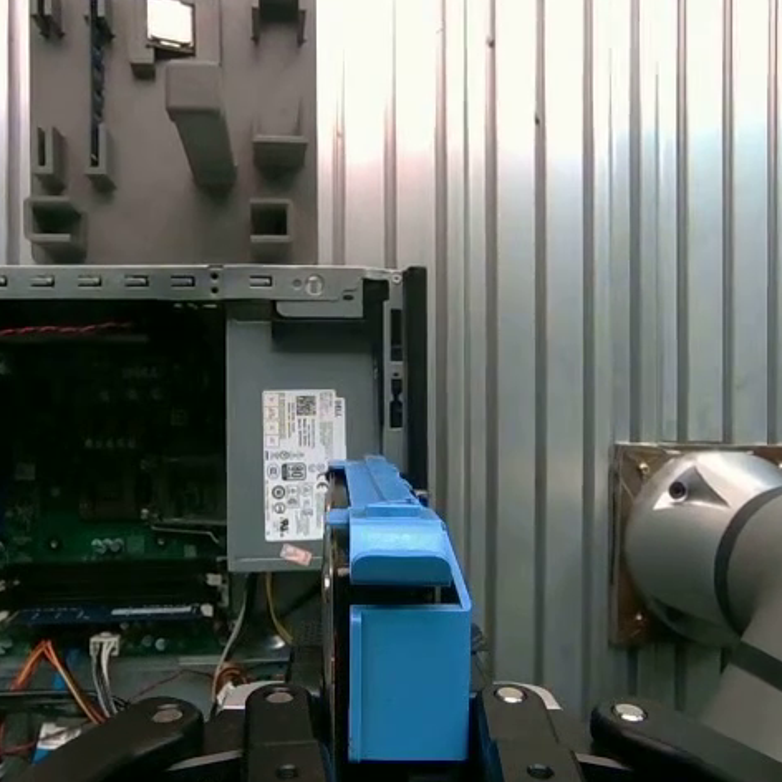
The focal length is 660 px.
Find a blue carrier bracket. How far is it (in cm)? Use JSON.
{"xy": [411, 648], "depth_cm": 11.0}
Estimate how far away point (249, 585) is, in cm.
47.7
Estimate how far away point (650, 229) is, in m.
0.525
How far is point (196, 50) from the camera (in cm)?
47.4
